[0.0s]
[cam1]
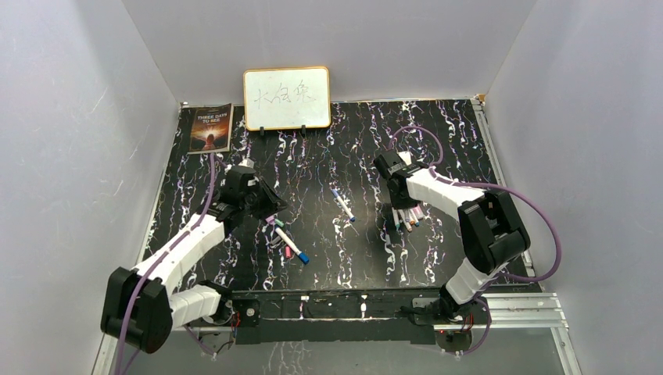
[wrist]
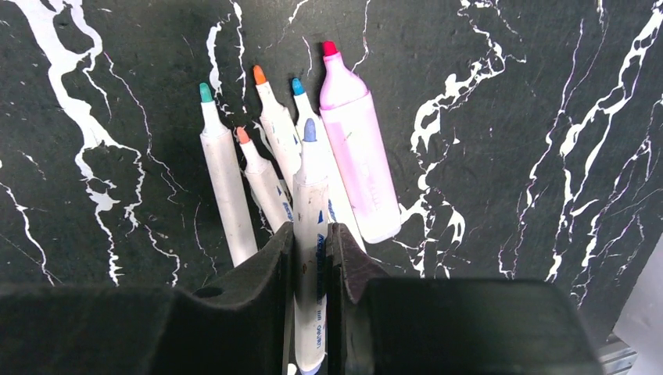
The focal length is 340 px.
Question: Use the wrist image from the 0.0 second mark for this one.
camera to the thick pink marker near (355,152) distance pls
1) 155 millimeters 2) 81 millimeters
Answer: 1

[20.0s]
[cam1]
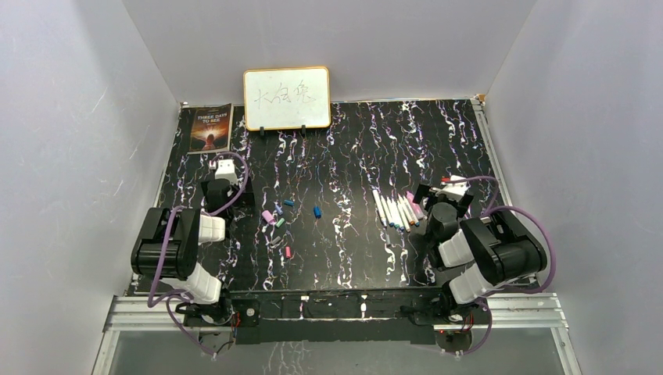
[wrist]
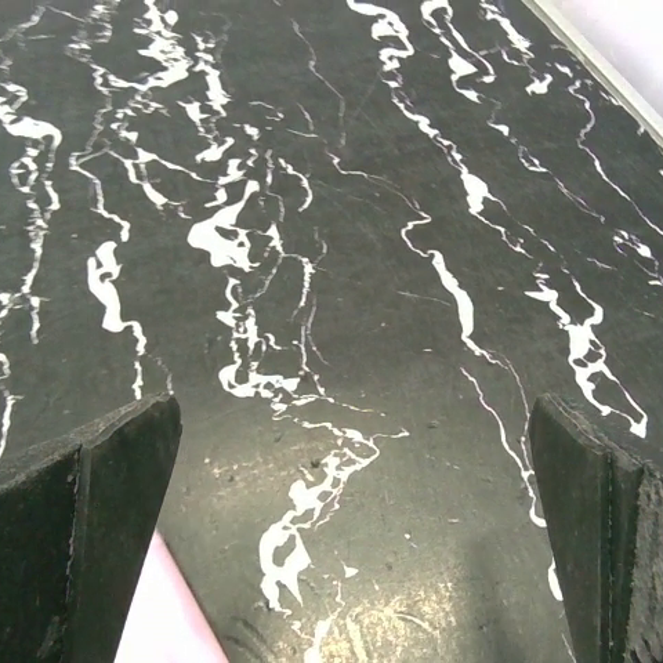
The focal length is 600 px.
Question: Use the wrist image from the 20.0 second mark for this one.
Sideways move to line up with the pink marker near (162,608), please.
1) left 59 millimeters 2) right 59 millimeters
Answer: 1

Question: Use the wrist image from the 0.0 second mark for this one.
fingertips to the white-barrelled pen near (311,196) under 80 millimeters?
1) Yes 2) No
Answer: 1

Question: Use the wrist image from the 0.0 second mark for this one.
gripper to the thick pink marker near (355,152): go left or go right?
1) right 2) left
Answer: 1

